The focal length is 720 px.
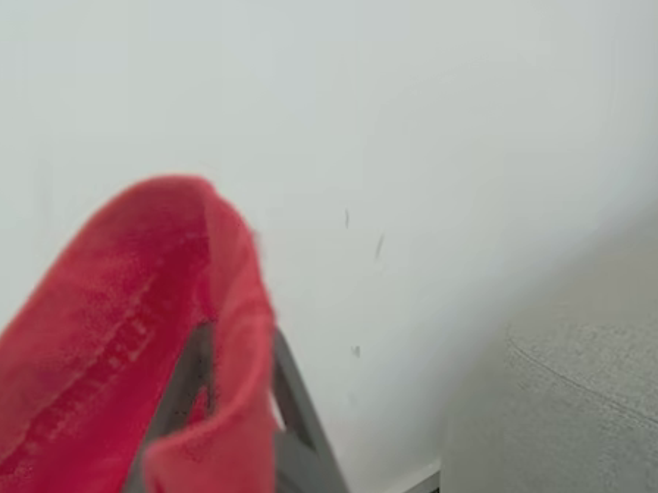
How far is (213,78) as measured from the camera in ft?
1.631

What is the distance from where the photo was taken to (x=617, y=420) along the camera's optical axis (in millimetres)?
462

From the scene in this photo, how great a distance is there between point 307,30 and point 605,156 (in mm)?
448

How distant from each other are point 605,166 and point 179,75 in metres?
0.554

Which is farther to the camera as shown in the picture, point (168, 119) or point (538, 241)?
point (538, 241)

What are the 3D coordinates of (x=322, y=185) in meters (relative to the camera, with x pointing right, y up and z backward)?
(-0.005, 0.049, -0.585)

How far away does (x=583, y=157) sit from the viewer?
819 mm

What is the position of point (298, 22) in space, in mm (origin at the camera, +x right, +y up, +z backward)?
(-22, 162, -533)

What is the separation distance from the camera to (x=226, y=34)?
495 mm

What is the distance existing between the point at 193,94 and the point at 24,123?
12.0cm

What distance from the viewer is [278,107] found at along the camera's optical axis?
0.539 metres

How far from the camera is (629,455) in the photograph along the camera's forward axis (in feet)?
1.466

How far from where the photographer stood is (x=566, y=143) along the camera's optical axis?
31.26 inches

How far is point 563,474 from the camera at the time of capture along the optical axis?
18.37 inches

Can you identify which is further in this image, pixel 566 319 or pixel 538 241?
pixel 538 241

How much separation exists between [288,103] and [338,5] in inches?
3.21

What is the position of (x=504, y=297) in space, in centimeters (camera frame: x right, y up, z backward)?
(18.7, -5.5, -79.0)

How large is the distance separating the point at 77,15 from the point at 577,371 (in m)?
0.398

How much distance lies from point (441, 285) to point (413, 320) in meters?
0.045

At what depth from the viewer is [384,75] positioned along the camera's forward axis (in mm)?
601
